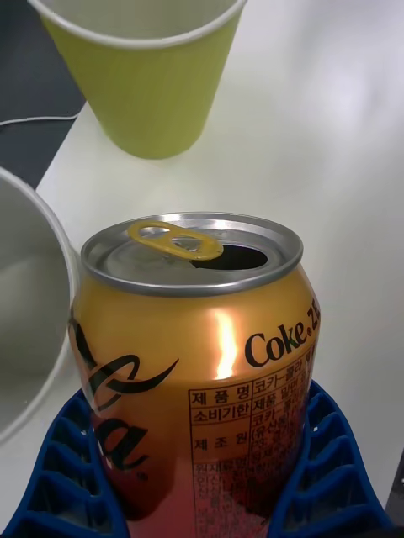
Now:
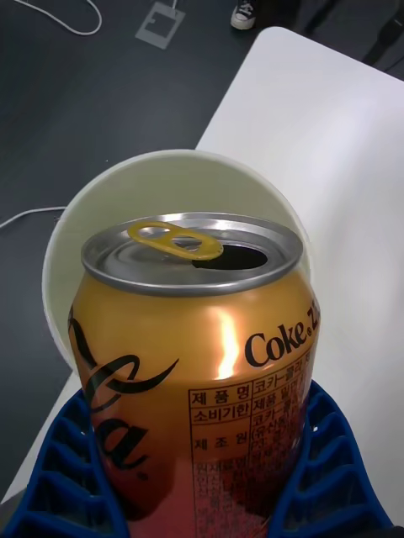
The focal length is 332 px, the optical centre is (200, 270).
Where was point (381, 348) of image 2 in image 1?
[347, 158]
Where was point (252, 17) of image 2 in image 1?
out of view
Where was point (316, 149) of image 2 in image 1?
out of view
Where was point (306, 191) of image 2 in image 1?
[276, 14]
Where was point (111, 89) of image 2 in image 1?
out of view
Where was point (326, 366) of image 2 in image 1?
[293, 171]
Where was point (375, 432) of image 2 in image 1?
[340, 230]
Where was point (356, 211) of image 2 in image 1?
[325, 34]
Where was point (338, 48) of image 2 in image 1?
out of view
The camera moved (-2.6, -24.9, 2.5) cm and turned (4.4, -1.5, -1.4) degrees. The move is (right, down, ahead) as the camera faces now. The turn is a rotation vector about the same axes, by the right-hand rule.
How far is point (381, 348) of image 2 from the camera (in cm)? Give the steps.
Same point in image 1: (347, 158)
Lens distortion: small
With the camera's turn undone = (347, 158) rotated by (-4.4, 1.5, 1.4) degrees = (356, 188)
Disparity in y = 188 − 348 = -160 px
Pixels from centre = 188 − 270 = -82 px
Depth = (focal length × move down − pixels from centre × move ahead) / disparity = (332 × (-24.9) − (-82) × 2.5) / (-160) = (-8266.8 − (-205)) / (-160) = -8061.8 / (-160) = 50.4 cm
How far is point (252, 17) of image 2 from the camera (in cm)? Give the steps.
Same point in image 1: out of view, so can't triangulate
Estimated depth ≈ 152.7 cm
